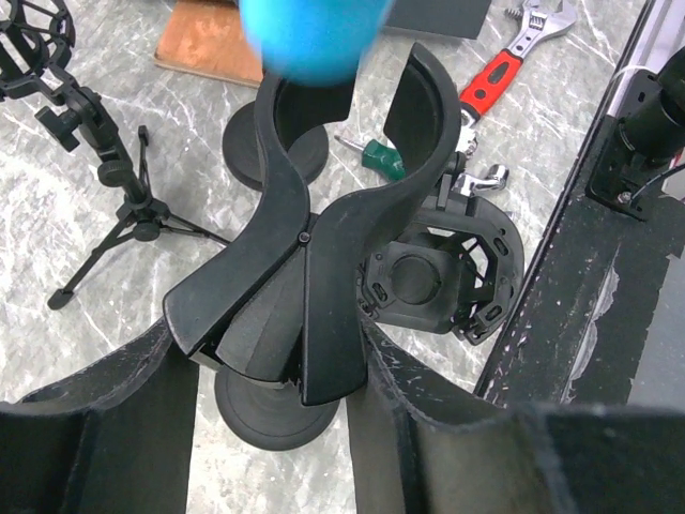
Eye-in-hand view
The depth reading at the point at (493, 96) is 21 in.
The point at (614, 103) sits 22 in from the camera.
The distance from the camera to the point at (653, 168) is 21 in.
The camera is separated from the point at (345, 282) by 4 in.
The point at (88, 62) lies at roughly 19 in from the camera.
